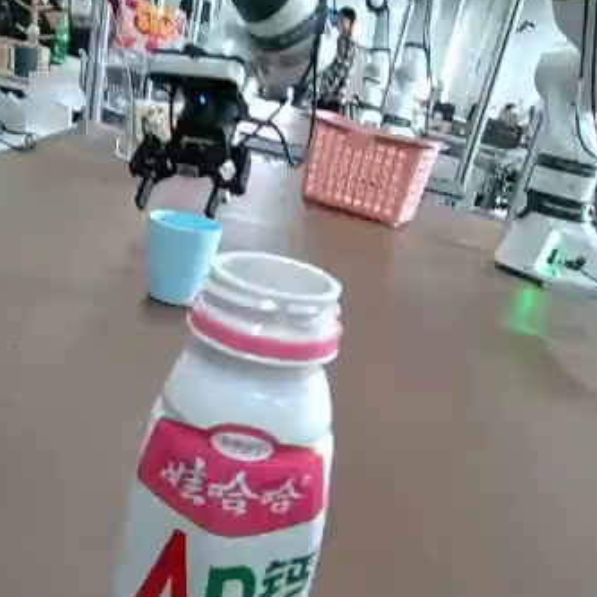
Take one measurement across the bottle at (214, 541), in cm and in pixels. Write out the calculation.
Real size ≈ 5.6 cm
Endpoints: (125, 524), (315, 561)
Size in the image = √((315 − 125)² + (561 − 524)²) = 194 px
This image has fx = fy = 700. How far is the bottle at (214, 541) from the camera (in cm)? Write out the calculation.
Distance = focal length × real size ÷ size in the image = 700 × 5.6 ÷ 194 = 20.2 cm
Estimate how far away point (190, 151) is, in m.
0.854
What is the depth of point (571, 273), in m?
1.239
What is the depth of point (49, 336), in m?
0.590
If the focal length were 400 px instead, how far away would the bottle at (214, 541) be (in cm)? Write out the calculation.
Distance = focal length × real size ÷ size in the image = 400 × 5.6 ÷ 194 = 11.5 cm
